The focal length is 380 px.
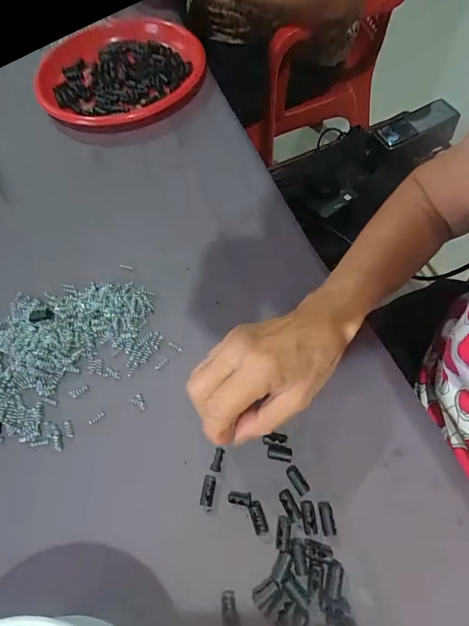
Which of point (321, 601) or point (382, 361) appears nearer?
point (321, 601)

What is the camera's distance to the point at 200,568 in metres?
0.265

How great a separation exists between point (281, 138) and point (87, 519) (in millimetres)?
736

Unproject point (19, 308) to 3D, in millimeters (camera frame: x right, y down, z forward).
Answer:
(-208, -4, 364)

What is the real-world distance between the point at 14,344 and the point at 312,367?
0.880ft

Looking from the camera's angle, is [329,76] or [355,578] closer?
[355,578]

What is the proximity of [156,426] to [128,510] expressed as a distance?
0.207 ft

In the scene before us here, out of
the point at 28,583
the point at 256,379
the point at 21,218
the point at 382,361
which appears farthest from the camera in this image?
the point at 21,218

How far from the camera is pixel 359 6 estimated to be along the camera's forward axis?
56.7cm

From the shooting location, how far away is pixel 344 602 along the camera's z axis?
0.801 feet

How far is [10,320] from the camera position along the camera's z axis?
0.361 metres

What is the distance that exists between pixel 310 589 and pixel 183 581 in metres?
0.087

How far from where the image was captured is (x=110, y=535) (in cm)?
27.7

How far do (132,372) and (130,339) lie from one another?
31 millimetres

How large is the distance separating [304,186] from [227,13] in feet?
0.964

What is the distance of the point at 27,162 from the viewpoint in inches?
20.20

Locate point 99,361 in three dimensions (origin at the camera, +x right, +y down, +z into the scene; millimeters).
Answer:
(-121, 44, 337)

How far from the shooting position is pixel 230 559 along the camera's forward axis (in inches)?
10.53

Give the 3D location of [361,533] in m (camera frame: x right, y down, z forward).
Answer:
(0.089, 0.154, 0.263)

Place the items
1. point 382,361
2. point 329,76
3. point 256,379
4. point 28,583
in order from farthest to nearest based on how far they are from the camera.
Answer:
1. point 329,76
2. point 382,361
3. point 28,583
4. point 256,379

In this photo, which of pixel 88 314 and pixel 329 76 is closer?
pixel 88 314

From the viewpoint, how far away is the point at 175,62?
1.667 feet

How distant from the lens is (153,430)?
30.5 centimetres
